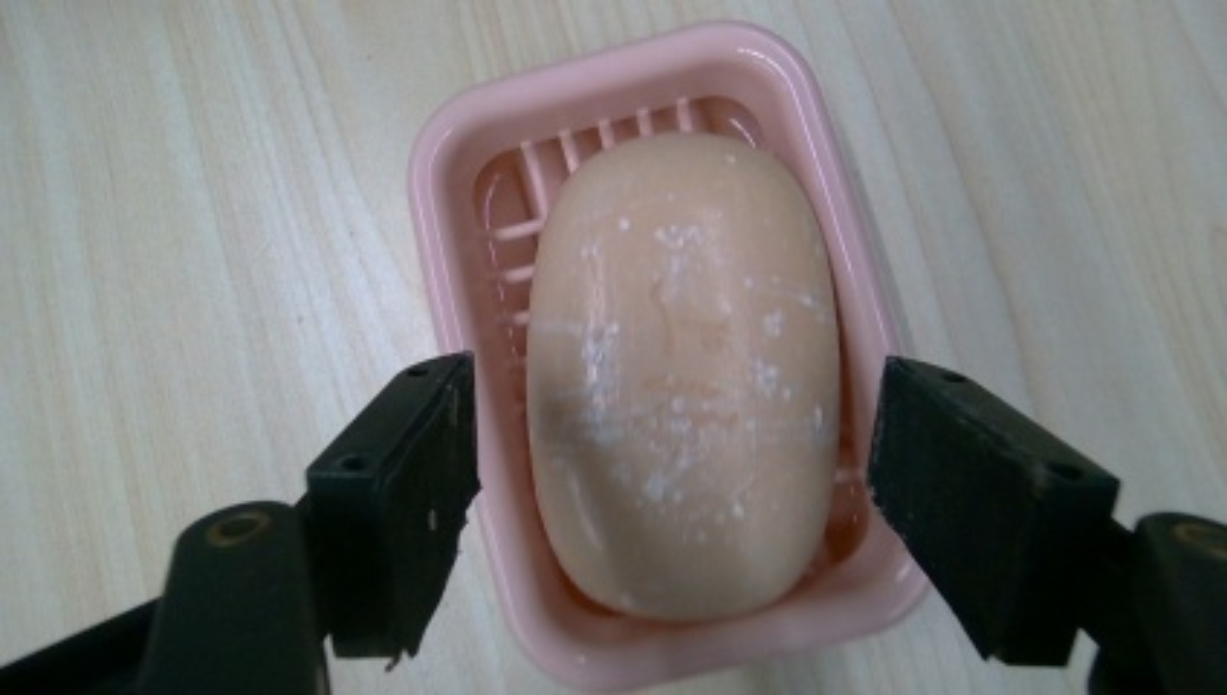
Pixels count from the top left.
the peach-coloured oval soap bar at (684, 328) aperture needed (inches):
2.1
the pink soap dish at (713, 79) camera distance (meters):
0.124
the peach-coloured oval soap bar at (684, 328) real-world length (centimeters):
8.6
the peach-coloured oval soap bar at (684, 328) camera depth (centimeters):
10.5
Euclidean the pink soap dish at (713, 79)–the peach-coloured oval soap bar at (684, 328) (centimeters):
5.4
